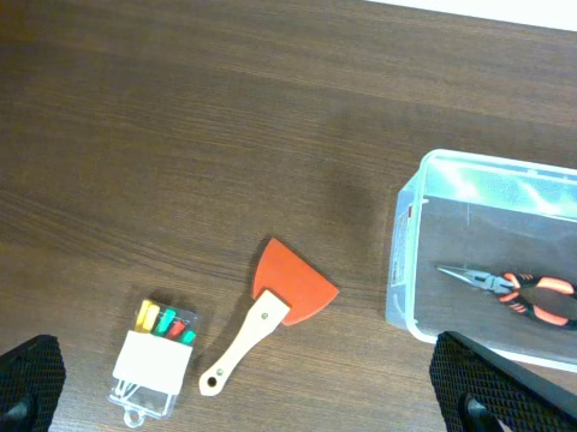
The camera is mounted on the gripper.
Find the left/right offset of the orange-bladed scraper at (292, 292) relative to the tips of the gripper.
Should be 1.9 inches to the right.
Along the direction of approach, how far does the orange-bladed scraper at (292, 292) lie ahead of the tips?
11.3 inches forward.
